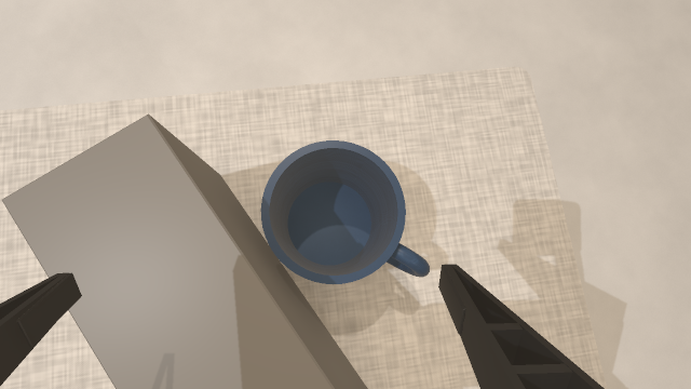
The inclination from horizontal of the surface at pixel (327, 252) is 0 deg.
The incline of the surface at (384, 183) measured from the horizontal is 88 deg.
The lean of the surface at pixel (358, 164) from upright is 1 deg.
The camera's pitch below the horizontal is 79 deg.
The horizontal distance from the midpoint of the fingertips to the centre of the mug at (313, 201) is 1.6 inches.
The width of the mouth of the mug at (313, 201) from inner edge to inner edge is 2.8 inches.
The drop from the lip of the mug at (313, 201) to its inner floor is 2.9 inches.
